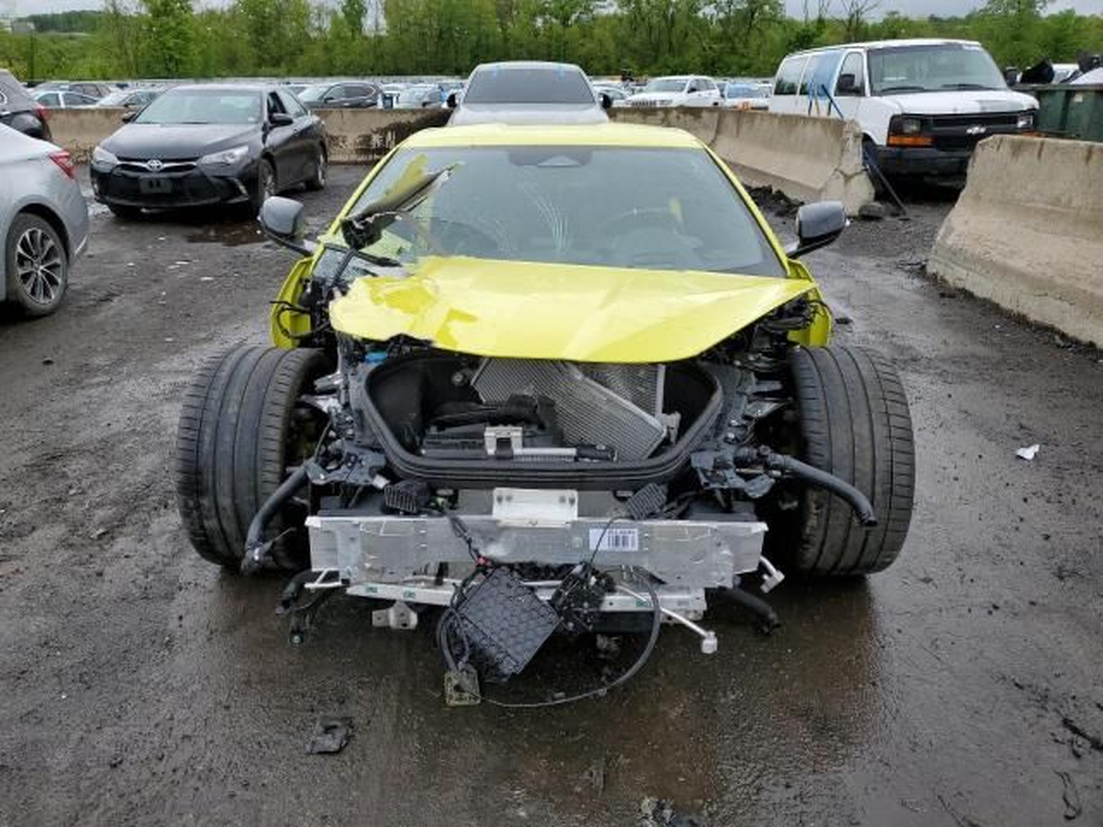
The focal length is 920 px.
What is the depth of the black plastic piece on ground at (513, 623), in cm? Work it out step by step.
Endpoints: (466, 588), (535, 657)
True span: about 27.7 cm
Span in the image = sqrt((535 - 466)^2 + (657 - 588)^2) = 98 px
Distance = focal length * true span / span in the image = 920 * 27.7 / 98 = 260.0 cm
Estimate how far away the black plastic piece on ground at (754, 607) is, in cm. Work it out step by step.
Endpoints: (732, 587), (776, 629)
True span: about 20.5 cm
Span in the image = sqrt((776 - 732)^2 + (629 - 587)^2) = 61 px
Distance = focal length * true span / span in the image = 920 * 20.5 / 61 = 309.2 cm
